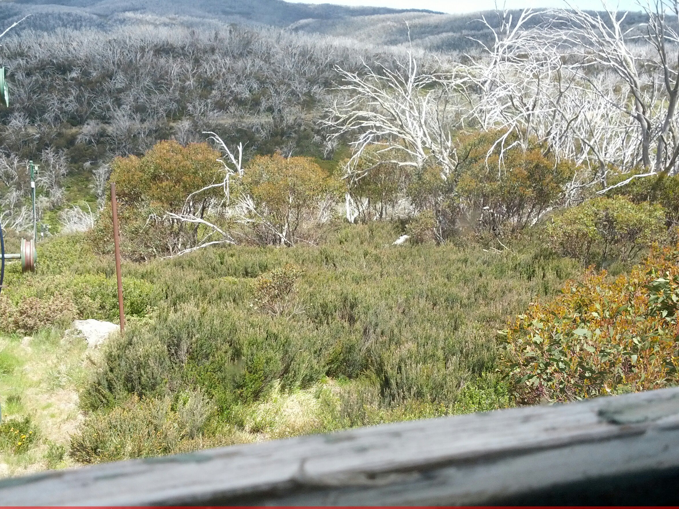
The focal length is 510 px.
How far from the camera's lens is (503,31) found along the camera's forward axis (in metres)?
13.6

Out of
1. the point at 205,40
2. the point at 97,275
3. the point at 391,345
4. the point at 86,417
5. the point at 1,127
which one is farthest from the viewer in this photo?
the point at 205,40

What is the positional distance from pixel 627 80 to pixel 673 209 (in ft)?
8.73

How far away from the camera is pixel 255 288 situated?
729 centimetres

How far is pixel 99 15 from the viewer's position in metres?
75.6

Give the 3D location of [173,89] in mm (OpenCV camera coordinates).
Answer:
(-13971, -13887, 42865)

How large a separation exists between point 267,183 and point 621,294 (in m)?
8.79

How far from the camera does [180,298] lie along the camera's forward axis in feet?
24.5

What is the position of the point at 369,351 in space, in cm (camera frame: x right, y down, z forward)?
(33, 106, 556)

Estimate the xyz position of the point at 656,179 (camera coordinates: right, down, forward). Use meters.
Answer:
(6.00, -1.41, 9.52)

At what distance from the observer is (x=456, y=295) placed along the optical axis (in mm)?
7018

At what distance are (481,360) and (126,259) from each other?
8985 mm

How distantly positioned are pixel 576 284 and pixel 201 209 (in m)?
9.95

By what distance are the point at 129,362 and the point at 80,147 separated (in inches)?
1422

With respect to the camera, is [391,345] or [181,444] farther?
[391,345]

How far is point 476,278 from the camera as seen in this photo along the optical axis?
7906 millimetres

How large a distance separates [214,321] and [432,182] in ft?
25.0

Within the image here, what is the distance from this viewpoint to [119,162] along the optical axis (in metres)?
13.3

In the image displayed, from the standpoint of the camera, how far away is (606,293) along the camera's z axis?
4312 mm

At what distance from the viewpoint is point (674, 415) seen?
71 cm

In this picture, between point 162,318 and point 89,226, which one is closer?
point 162,318

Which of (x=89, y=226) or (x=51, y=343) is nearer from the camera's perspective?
(x=51, y=343)

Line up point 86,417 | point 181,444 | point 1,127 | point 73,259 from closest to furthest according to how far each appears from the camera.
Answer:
1. point 181,444
2. point 86,417
3. point 73,259
4. point 1,127
